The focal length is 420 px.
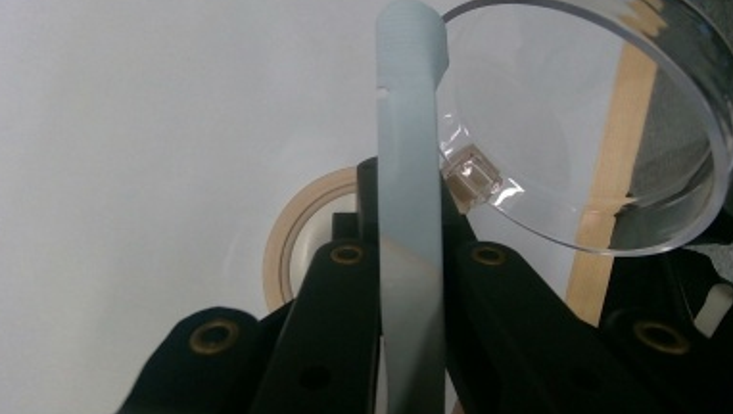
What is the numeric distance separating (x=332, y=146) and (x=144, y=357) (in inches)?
6.34

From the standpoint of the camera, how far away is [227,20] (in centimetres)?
25.2

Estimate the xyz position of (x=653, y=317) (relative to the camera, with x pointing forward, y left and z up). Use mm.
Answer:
(66, -45, -17)

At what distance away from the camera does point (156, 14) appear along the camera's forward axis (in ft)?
0.819

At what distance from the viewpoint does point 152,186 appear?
242 mm

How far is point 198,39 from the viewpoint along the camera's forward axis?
0.821 ft

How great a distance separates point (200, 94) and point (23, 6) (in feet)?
0.385

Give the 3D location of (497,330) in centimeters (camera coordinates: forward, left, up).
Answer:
(6.2, -1.9, -1.8)

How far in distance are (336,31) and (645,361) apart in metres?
0.244

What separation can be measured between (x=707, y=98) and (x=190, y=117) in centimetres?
24.2

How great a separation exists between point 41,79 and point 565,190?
0.287 meters

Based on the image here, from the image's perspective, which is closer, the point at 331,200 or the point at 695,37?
the point at 695,37

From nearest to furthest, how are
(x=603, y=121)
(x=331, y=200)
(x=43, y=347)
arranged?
(x=331, y=200) < (x=43, y=347) < (x=603, y=121)

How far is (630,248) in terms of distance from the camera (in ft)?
0.364

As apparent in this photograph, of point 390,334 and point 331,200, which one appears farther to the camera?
point 331,200

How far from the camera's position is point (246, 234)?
243mm

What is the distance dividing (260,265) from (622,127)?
244 millimetres

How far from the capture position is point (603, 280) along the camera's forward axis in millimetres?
261

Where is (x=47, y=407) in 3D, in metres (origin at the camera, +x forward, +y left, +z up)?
(0.228, 0.176, -0.110)

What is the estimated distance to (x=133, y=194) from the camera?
0.789 feet

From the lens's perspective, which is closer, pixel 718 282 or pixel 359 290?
pixel 359 290

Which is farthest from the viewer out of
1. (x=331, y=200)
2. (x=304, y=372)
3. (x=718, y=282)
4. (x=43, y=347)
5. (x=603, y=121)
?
(x=718, y=282)

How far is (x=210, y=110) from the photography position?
247 millimetres
